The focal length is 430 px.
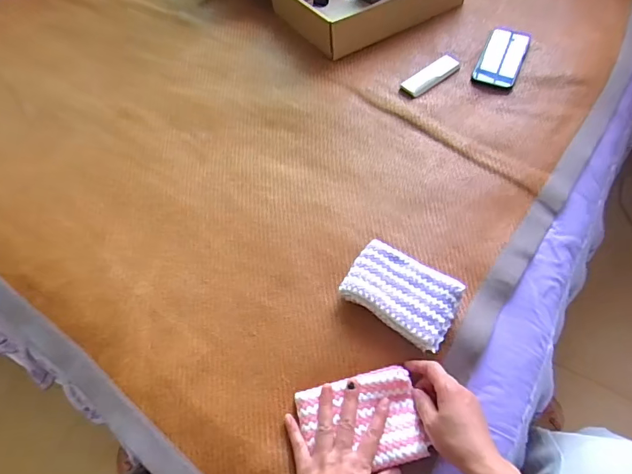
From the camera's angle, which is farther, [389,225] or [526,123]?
[526,123]

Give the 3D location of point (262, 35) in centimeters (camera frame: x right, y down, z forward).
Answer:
(-11.8, -44.5, 95.0)

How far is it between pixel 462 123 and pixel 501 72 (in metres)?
0.124

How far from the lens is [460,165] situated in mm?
724

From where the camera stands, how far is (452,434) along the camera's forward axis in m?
0.456

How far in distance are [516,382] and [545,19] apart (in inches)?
29.76

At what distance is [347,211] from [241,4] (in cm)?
65.3

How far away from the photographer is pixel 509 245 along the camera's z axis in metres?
0.634

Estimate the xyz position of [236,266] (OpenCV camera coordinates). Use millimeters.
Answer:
(-119, 43, 639)

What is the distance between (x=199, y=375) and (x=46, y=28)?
0.903m

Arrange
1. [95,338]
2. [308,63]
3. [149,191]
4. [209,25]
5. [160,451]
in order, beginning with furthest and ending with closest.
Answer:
[209,25] > [308,63] > [149,191] > [95,338] > [160,451]

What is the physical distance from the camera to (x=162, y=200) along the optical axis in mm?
710

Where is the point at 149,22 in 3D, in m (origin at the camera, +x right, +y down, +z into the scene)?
(-0.382, -0.493, 0.986)

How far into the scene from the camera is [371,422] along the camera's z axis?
1.693 ft

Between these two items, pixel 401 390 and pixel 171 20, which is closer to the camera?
pixel 401 390

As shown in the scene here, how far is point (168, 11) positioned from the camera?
101.4cm

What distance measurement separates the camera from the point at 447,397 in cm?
48.1

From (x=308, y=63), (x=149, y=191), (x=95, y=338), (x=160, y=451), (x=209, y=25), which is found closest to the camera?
(x=160, y=451)

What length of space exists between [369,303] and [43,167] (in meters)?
0.602

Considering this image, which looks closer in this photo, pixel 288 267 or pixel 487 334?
pixel 487 334

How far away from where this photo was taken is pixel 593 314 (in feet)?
3.594

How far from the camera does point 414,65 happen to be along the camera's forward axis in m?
0.854

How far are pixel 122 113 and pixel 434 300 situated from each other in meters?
0.660
